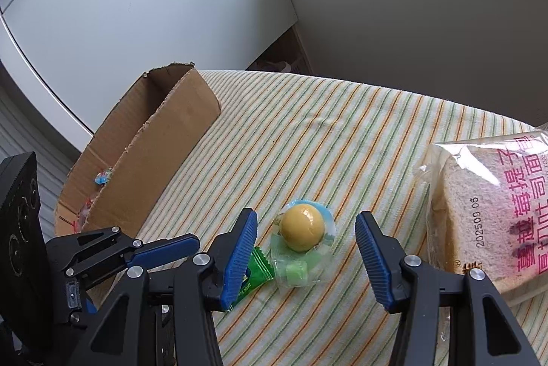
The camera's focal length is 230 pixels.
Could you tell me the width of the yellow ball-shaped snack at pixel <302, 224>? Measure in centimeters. 2.6cm
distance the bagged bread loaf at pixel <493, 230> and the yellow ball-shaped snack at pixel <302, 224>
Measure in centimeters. 10.1cm
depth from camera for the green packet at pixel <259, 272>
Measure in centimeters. 13.0cm
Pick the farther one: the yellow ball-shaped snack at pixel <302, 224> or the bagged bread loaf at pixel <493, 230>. the yellow ball-shaped snack
